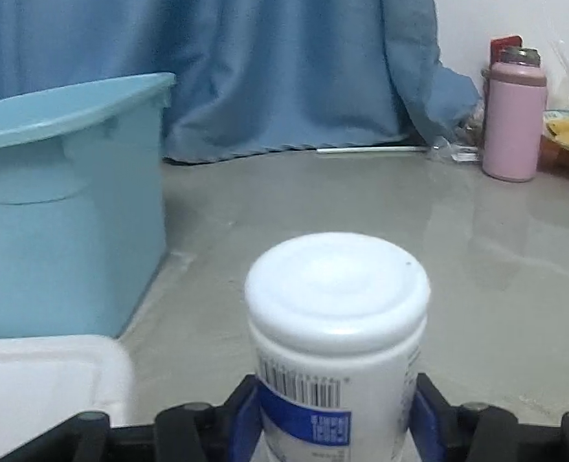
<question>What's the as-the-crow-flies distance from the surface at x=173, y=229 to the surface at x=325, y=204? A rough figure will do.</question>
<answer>7 in</answer>
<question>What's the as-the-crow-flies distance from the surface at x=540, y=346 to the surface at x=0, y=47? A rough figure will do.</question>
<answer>39 in</answer>
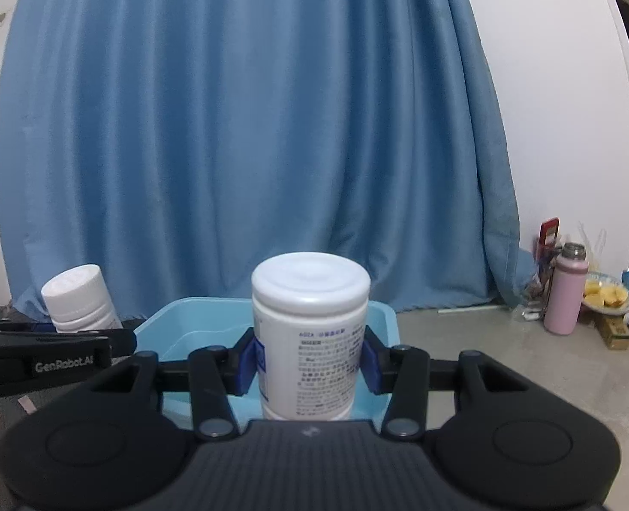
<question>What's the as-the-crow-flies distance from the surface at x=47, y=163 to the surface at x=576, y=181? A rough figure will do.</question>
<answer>60 in</answer>
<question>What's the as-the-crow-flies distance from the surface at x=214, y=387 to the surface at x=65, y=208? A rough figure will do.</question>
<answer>36 in</answer>
